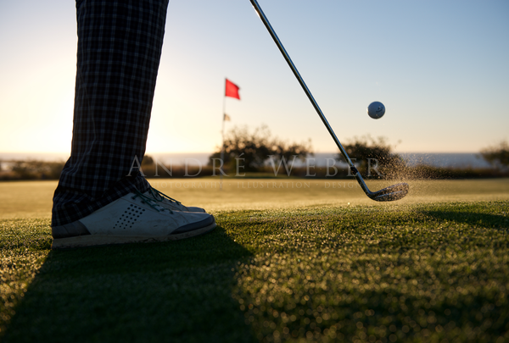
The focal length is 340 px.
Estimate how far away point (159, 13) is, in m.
0.63
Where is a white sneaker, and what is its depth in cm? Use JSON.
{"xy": [131, 224], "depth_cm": 61.5}
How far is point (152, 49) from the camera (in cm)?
62.4
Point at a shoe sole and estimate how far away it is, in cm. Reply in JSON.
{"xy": [122, 239], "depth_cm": 61.3}
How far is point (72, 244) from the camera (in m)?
0.60
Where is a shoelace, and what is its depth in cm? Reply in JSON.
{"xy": [149, 201], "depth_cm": 65.5}
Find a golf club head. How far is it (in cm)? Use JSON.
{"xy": [390, 193], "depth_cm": 85.5}
